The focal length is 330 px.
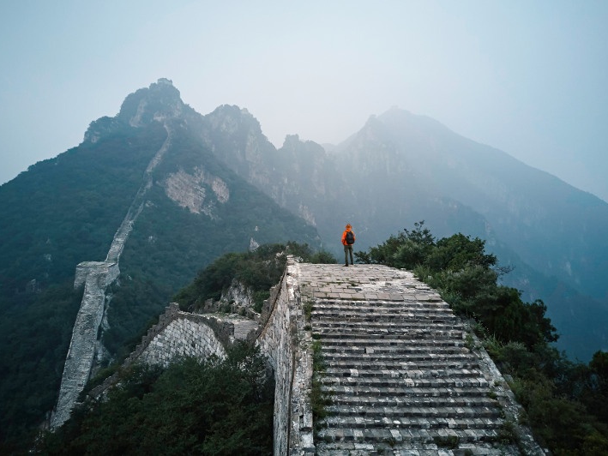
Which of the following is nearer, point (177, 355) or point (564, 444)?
point (564, 444)

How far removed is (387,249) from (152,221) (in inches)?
2307

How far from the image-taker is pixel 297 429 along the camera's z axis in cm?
555

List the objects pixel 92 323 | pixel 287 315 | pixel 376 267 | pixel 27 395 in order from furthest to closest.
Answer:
pixel 92 323, pixel 27 395, pixel 376 267, pixel 287 315

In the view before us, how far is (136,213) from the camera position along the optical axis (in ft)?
215

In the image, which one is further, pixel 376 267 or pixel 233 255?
pixel 233 255

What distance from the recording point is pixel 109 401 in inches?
496

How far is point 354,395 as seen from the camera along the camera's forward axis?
6.36 meters

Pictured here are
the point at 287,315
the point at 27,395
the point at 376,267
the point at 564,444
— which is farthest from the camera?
the point at 27,395

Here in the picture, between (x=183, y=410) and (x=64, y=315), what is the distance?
3333cm

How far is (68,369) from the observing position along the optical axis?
28.4 metres

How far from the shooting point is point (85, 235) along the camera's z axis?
5595cm

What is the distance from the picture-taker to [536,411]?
5.87m

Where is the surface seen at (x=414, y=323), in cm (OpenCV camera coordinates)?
(277, 240, 826)

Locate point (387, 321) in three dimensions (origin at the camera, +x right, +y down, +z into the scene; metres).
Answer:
(2.08, 2.35, 8.26)

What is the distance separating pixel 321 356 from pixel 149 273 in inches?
1930

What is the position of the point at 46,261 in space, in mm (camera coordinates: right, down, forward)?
(-36558, 4865, 48015)

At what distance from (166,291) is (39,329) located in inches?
583

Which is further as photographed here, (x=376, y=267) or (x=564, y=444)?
(x=376, y=267)

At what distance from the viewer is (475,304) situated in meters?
8.83

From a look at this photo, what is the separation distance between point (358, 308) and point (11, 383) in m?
33.4

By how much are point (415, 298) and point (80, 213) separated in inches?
2626

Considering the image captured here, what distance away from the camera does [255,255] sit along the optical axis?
2805 cm
